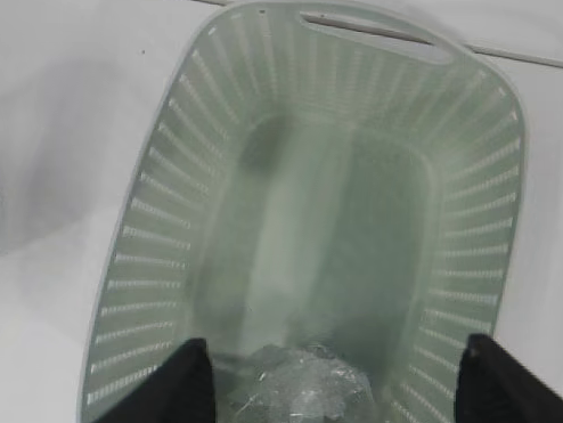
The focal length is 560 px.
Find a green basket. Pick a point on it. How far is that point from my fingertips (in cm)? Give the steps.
Where the fingertips would meet: pixel (333, 352), depth ≈ 12.1 cm
Green basket: pixel (327, 185), depth ≈ 31.8 cm
Ahead = object depth - fingertip depth = 31.8 - 12.1 = 19.7 cm
Right of the fingertips ≈ -0.5 cm
Down from the fingertips ≈ -5.4 cm
Straight-line distance = √(ahead² + right² + down²) = √(19.7² + (-0.5)² + (-5.4)²) = 20.4 cm
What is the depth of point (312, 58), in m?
0.28
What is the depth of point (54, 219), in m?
0.31
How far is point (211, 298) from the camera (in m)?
0.31
